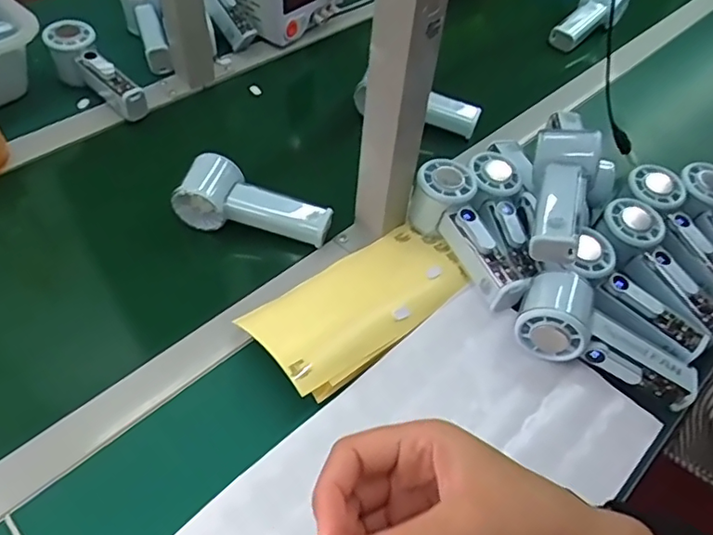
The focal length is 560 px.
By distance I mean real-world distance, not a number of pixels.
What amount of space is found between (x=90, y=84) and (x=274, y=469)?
1.711 feet

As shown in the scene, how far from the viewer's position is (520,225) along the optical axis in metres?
0.54

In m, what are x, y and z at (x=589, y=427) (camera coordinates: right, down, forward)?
(0.186, 0.128, 0.445)

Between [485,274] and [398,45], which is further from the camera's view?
[485,274]

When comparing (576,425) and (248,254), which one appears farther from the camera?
(248,254)

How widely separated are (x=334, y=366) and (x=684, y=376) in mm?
293

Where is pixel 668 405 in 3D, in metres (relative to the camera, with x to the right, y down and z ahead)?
(0.265, 0.117, 0.472)

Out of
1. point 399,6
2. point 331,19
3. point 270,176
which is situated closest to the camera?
point 399,6

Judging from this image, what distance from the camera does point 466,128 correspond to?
66.6cm

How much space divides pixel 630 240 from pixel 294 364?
13.21 inches

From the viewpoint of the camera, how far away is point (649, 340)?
48.1cm

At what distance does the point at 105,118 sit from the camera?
2.151 feet

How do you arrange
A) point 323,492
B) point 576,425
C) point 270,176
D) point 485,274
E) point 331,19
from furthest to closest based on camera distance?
point 270,176 → point 331,19 → point 485,274 → point 576,425 → point 323,492

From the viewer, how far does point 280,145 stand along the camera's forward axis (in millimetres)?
944

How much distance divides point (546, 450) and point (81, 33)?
2.211 feet

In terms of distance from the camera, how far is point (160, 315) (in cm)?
126.2

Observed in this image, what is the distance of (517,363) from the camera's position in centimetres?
48.0

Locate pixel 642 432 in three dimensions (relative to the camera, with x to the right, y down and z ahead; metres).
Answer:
(0.231, 0.133, 0.450)

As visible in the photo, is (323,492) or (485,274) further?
(485,274)

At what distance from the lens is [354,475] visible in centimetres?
23.9

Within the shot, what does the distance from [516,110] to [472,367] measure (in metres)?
0.86

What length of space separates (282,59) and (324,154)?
0.647ft

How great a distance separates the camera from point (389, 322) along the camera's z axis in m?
0.48
